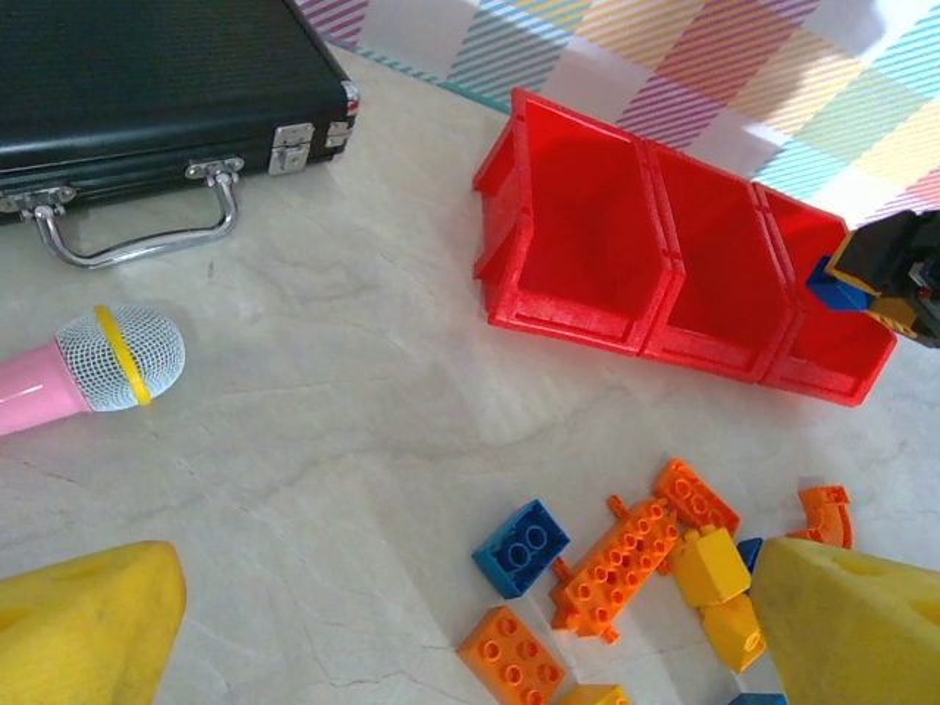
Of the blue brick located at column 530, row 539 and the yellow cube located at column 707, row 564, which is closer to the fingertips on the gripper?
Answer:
blue brick
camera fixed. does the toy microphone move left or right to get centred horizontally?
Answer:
right
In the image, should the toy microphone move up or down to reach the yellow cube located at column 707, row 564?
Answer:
down
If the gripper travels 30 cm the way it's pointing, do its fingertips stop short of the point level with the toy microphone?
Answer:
no
